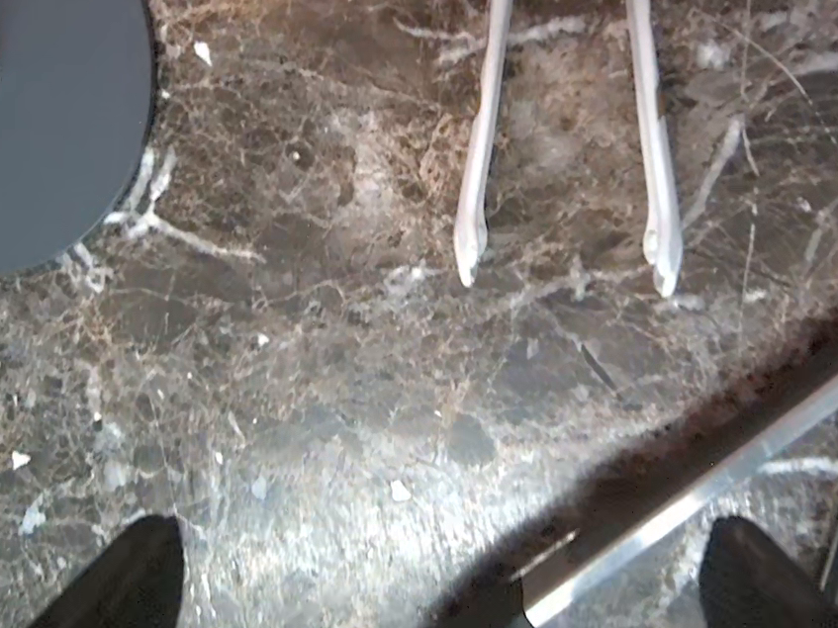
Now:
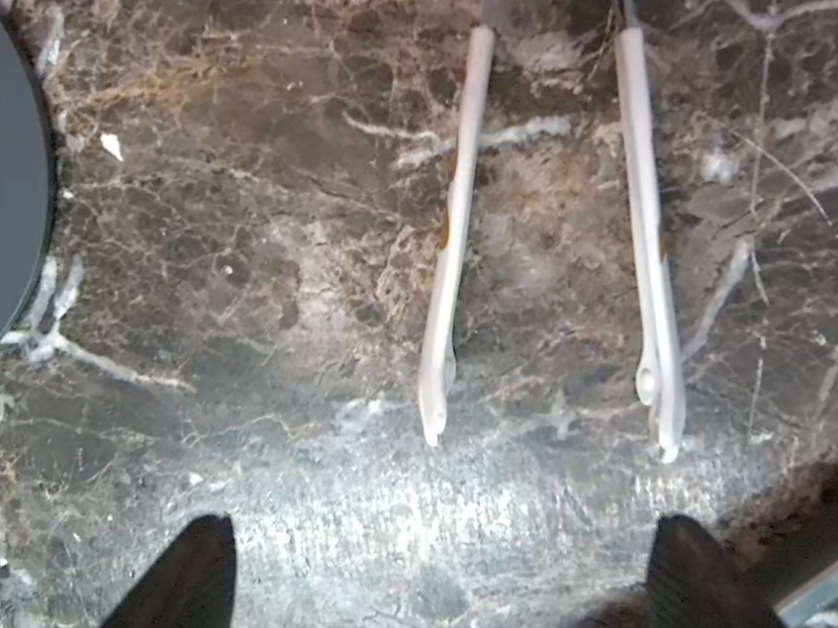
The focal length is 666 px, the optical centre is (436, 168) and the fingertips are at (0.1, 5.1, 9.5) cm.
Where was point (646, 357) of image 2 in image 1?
[650, 218]
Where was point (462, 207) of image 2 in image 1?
[492, 88]
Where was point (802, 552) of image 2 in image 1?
[791, 388]
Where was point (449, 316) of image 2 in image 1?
[479, 183]
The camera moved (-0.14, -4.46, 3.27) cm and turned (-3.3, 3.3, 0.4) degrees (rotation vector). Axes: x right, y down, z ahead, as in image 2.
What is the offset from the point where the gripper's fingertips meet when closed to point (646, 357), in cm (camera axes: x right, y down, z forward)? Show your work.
Match in image 1: (650, 218)
Lens distortion: small
Without the rotation = (650, 218) rotated by (3.3, -3.3, -0.4) degrees = (608, 178)
Disparity in y = 178 - 357 = -179 px
Pixels from centre = 178 - 168 = 10 px
Depth = (focal length × move down - pixels from centre × move ahead) / disparity = (666 × (-4.46) - 10 × 3.27) / (-179) = (-2970.36 - 32.7) / (-179) = -3003.06 / (-179) = 16.8 cm
Right of the camera ≈ 5.3 cm
Down from the camera ≈ 4.4 cm
From the fingertips = (right, down, depth) - fingertips = (5.3, 4.4, 16.8) - (0.1, 5.1, 9.5) = (5.2, -0.7, 7.3) cm
Is that point where the fingertips would close? no
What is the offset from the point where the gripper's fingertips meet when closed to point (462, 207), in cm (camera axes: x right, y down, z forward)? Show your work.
Match in image 1: (492, 88)
Lens distortion: small
Without the rotation = (492, 88) rotated by (3.3, -3.3, -0.4) degrees = (453, 49)
Disparity in y = 49 - 207 = -158 px
Pixels from centre = 49 - 168 = -119 px
Depth = (focal length × move down - pixels from centre × move ahead) / disparity = (666 × (-4.46) - (-119) × 3.27) / (-158) = (-2970.36 - (-389.13)) / (-158) = -2581.23 / (-158) = 16.3 cm
Right of the camera = (x - centre x) × depth / focal length = (462 - 436) × 16.3 / 666 = 0.6 cm
Down from the camera = (y - centre y) × depth / focal length = (207 - 168) × 16.3 / 666 = 1.0 cm
From the fingertips = (right, down, depth) - fingertips = (0.6, 1.0, 16.3) - (0.1, 5.1, 9.5) = (0.5, -4.1, 6.8) cm
Is that point where the fingertips would close? no
